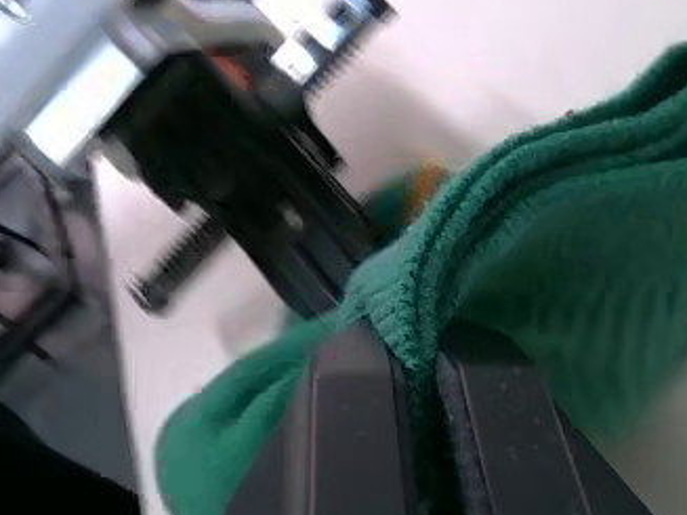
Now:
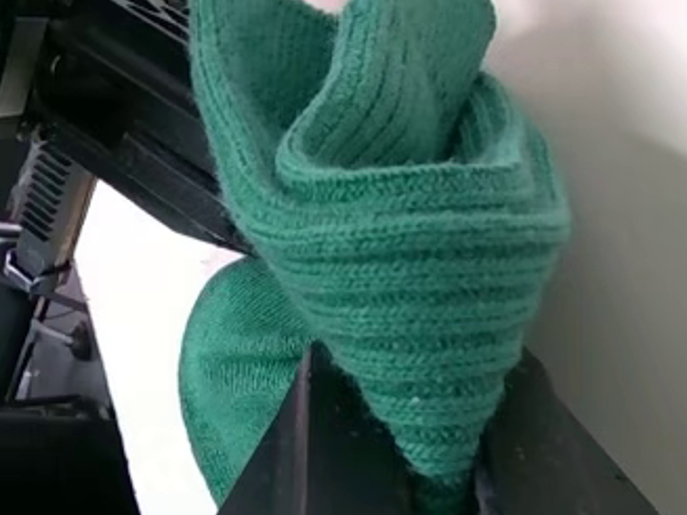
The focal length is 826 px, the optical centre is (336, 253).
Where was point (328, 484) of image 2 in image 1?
on the gripper
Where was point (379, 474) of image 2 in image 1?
on the gripper
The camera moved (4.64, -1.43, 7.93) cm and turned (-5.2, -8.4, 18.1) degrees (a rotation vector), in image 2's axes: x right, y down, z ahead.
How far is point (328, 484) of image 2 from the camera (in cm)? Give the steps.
In image 1: it moves with the camera, so can't triangulate
Depth: about 6.2 cm
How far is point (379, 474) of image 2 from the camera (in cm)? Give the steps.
In image 1: it moves with the camera, so can't triangulate
Depth: about 6.2 cm
